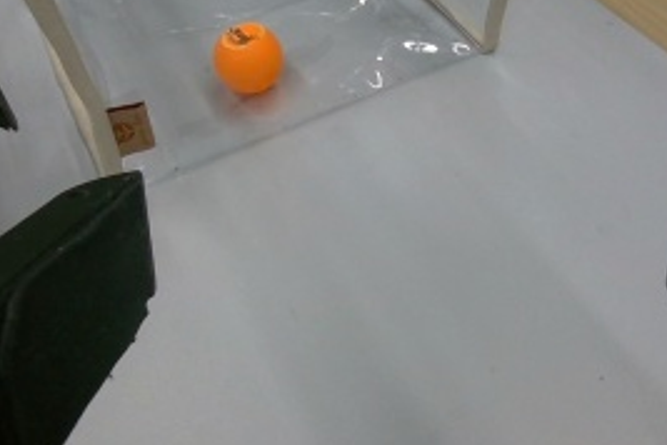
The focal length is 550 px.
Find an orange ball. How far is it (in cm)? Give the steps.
Pixel: (248, 53)
Endpoints: (248, 23), (248, 93)
Apparent size = 93 - 23 = 70 px
Actual size ≈ 4.0 cm
Distance from the camera = focal length × actual size / apparent size = 550 × 4.0 / 70 = 31.4 cm
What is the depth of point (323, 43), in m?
0.358
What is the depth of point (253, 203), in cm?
28.0
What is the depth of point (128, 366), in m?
0.228
